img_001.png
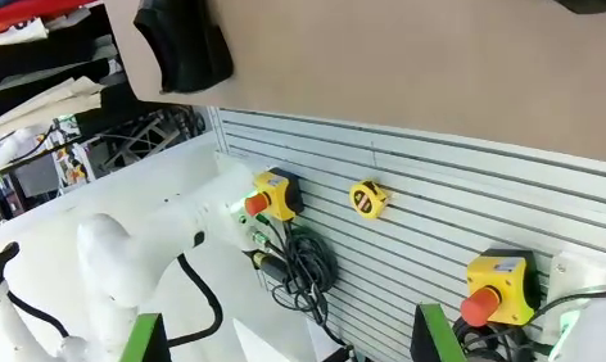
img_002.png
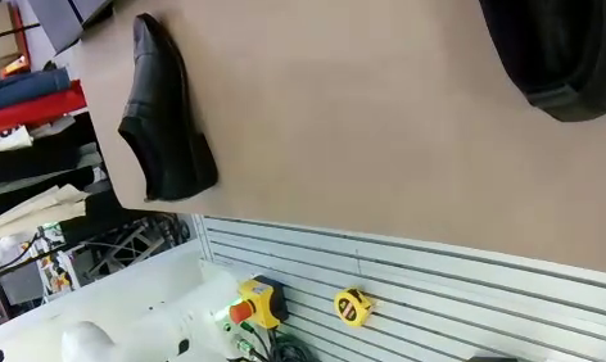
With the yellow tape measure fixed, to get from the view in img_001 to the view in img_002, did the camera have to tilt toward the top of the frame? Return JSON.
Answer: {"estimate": "yes"}
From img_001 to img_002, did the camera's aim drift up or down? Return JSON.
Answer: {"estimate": "up"}
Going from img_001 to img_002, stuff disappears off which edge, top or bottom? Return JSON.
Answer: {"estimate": "bottom"}
